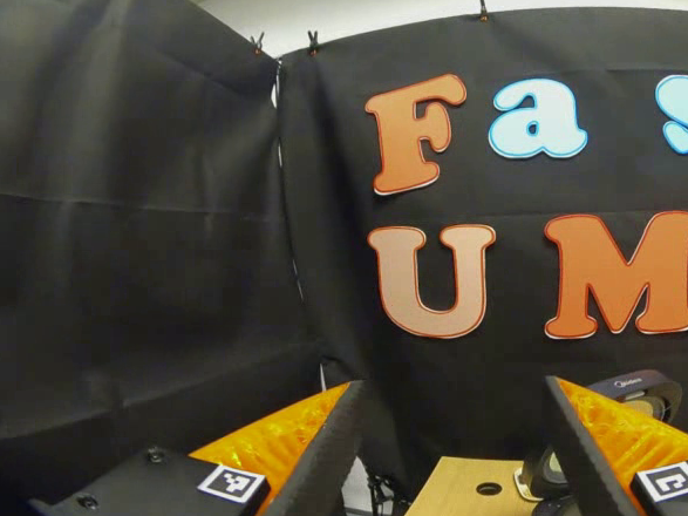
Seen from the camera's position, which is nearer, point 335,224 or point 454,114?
point 454,114

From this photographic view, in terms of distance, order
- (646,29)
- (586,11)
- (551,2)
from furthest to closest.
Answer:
(551,2) → (586,11) → (646,29)

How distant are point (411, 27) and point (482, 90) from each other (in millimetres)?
341

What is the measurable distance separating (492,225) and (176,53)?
0.89 meters

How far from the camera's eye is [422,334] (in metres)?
0.92

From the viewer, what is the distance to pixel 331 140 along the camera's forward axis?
101.9 cm

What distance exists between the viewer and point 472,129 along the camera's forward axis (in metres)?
0.81

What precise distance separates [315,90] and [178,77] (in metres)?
0.46

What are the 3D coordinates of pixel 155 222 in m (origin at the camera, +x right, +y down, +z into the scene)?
(-0.384, -0.069, 0.685)

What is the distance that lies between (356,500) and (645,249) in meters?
1.24

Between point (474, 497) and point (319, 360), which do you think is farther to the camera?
point (319, 360)

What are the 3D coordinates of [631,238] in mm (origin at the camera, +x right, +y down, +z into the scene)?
(604, -36, 627)

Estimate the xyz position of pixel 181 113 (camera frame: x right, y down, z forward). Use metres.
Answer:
(-0.393, -0.349, 0.744)

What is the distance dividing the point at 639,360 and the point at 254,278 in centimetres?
94.3

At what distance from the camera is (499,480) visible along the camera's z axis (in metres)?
0.69

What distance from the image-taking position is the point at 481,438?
2.845 feet

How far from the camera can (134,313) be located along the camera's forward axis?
61.4cm

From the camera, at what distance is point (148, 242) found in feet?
2.18

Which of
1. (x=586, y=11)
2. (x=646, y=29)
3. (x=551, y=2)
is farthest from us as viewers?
(x=551, y=2)

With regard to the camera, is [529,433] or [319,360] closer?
[529,433]

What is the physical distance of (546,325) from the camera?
739 mm

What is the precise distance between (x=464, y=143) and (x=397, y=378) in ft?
2.41

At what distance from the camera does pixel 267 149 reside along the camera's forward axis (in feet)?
3.36
